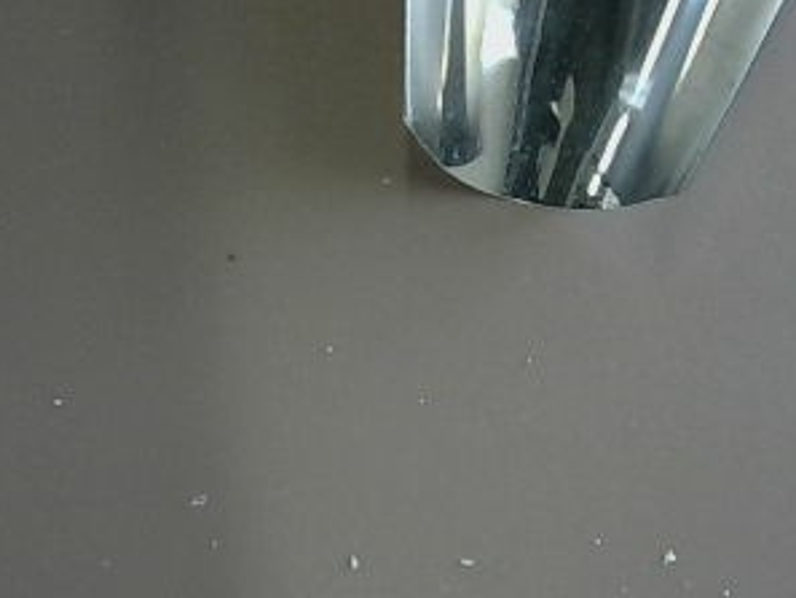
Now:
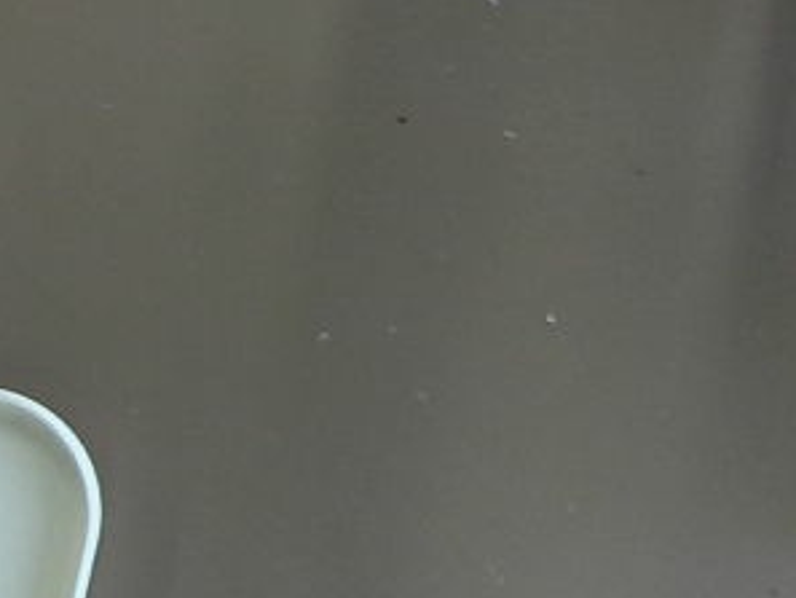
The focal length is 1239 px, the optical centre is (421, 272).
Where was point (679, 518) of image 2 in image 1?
[112, 200]
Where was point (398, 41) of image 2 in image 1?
out of view
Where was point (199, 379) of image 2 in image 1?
out of view
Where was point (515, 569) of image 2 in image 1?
out of view
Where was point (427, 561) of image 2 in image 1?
out of view
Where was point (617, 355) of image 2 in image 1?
out of view
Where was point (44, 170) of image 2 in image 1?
out of view
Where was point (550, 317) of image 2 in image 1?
out of view
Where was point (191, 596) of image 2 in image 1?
out of view
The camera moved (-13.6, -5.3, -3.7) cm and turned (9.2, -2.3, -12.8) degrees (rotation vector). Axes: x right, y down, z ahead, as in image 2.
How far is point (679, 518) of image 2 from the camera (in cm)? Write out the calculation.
In image 1: (112, 200)
Lens distortion: small
Without the rotation = (112, 200) rotated by (-9.2, 2.3, 12.8) degrees = (166, 337)
Disparity in x = 166 - 679 = -513 px
Pixels from centre = 166 - 421 = -255 px
Depth = (focal length × move right - pixels from centre × move ahead) / disparity = (1239 × (-13.6) - (-255) × (-3.7)) / (-513) = (-16850.4 - 943.5) / (-513) = -17793.9 / (-513) = 34.7 cm
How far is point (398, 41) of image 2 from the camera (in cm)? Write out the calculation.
In image 1: out of view, so can't triangulate
Depth ≈ 35.9 cm
